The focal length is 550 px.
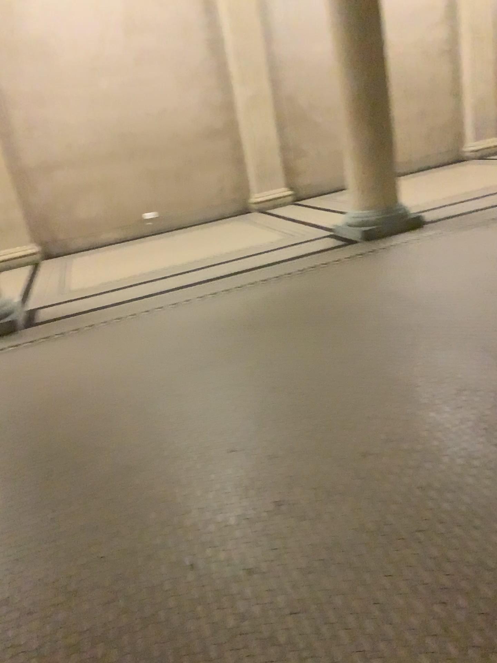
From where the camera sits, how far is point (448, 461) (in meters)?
2.17

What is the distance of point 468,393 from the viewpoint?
2602 mm

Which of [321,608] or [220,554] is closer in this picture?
[321,608]

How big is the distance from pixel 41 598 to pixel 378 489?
1.25 metres

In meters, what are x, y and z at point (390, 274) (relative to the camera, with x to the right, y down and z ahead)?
(1.19, -0.41, 4.55)

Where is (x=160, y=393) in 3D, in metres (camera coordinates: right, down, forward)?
(-0.51, 0.41, 3.24)

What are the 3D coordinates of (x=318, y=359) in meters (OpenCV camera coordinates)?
(0.42, 0.21, 3.25)

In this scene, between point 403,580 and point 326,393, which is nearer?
point 403,580

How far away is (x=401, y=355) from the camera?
122 inches

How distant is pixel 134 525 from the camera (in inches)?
84.5

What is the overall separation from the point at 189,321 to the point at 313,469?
2344 mm

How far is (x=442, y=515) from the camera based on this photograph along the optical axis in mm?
1898

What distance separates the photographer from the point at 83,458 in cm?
270

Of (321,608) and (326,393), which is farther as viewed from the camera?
(326,393)

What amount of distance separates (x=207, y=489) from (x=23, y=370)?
91.4 inches

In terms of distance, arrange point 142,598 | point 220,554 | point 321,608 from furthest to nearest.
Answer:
point 220,554 > point 142,598 > point 321,608

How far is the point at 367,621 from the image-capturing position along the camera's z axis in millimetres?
1566

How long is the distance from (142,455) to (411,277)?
107 inches

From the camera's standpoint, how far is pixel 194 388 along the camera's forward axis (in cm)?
322

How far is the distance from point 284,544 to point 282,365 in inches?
58.1

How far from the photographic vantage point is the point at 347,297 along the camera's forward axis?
4215mm

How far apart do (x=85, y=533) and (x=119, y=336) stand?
2.37 meters

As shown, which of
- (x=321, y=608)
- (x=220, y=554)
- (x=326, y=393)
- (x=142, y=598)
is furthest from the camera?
(x=326, y=393)
